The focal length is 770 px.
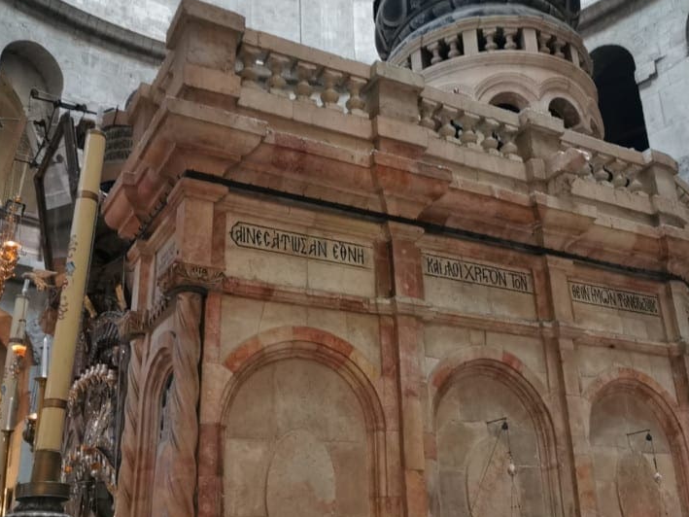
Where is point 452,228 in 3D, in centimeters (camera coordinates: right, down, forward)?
(136, -37, 967)

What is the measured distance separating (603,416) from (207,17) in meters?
6.98

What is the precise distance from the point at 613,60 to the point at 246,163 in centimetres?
2429

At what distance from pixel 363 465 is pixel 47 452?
4.10 metres

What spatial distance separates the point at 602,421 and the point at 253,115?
19.6 feet

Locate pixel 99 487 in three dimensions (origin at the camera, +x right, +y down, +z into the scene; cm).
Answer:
(-299, 281, 953)

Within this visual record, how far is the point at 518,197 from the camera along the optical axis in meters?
9.89

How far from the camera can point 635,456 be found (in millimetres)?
10032

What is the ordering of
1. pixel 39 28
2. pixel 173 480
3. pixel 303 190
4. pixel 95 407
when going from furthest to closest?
pixel 39 28
pixel 95 407
pixel 303 190
pixel 173 480

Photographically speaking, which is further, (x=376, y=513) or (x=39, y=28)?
(x=39, y=28)

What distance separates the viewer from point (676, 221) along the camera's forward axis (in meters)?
11.4

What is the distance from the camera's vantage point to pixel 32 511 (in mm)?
4450

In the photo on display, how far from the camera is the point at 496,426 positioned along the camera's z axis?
915 centimetres

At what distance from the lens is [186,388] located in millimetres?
7274

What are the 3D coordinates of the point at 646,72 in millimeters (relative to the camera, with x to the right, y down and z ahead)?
(10225, -6294, 25719)

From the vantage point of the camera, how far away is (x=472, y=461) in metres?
8.85

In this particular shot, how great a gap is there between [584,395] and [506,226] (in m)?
2.38

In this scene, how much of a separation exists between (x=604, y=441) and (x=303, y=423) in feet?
14.2

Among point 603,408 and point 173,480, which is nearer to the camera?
point 173,480

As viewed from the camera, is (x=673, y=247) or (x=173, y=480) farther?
(x=673, y=247)

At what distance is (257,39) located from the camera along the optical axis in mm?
8770

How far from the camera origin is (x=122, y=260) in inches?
427

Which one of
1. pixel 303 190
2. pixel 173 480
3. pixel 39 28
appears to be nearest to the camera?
pixel 173 480
